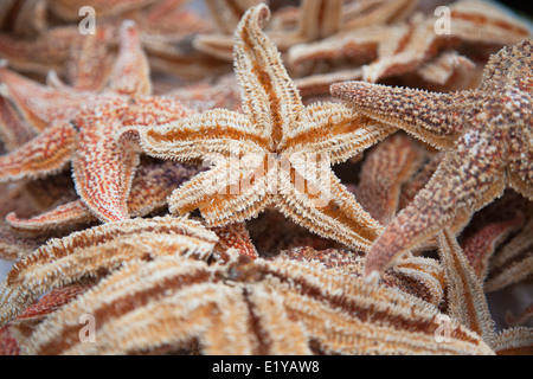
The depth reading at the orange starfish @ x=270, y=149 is 289 millimeters.
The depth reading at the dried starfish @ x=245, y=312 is 234 millimeters.
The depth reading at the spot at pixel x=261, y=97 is 294 millimeters.
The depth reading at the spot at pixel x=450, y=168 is 258 millimeters.
